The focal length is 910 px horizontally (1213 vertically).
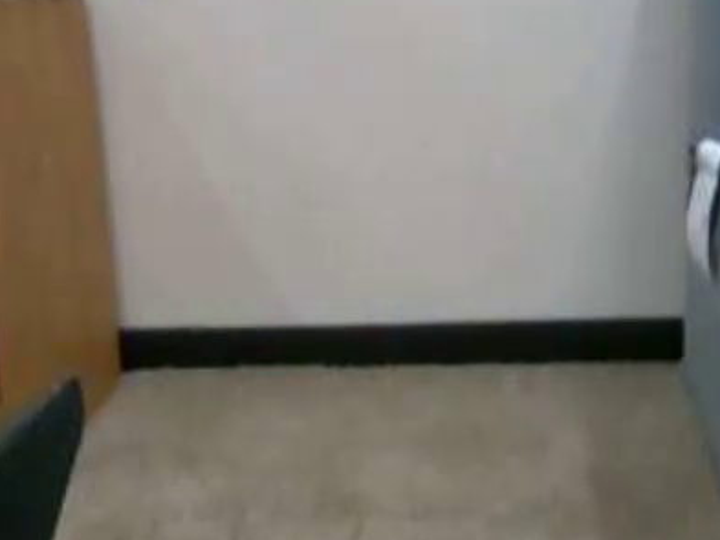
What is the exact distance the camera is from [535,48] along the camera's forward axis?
119.9cm

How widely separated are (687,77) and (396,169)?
396 mm

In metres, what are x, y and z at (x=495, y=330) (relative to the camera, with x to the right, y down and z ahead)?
(0.192, 0.065, 1.284)

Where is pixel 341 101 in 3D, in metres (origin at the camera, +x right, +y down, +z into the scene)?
(-0.026, -0.175, 1.248)

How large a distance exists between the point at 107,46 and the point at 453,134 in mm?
495

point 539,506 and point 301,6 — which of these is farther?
point 301,6

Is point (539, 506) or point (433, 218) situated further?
point (433, 218)

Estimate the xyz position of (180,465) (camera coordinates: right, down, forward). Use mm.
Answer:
(-220, 180, 1106)

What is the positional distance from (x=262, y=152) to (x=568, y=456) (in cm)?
52.7

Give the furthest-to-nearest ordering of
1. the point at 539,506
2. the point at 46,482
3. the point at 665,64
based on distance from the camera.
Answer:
the point at 665,64 → the point at 539,506 → the point at 46,482

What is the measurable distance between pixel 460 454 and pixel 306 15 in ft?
1.61

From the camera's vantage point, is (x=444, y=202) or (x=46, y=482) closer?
(x=46, y=482)

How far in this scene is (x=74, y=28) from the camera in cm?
120.4

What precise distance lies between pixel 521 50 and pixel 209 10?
1.401 feet

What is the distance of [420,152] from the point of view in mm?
1248

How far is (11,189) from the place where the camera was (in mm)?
1051

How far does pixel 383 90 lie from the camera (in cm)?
123.7

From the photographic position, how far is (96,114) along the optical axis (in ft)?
4.16

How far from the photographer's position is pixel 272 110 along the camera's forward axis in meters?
1.26

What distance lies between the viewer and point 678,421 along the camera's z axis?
110.7cm

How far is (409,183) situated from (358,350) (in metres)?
0.20

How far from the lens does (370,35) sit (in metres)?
1.22

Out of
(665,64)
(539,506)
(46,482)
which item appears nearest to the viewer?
(46,482)
